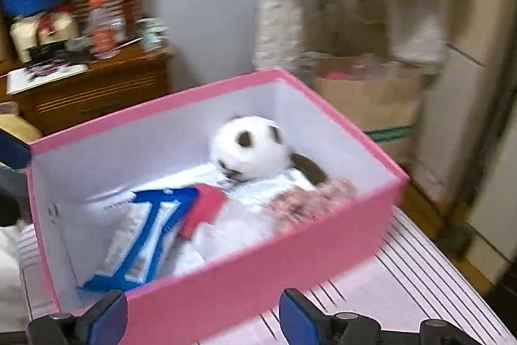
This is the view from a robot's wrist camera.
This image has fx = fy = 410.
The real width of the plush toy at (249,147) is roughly 79 millimeters.
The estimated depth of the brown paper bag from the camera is 972 millimeters.
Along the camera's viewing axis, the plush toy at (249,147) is 392 millimeters out.
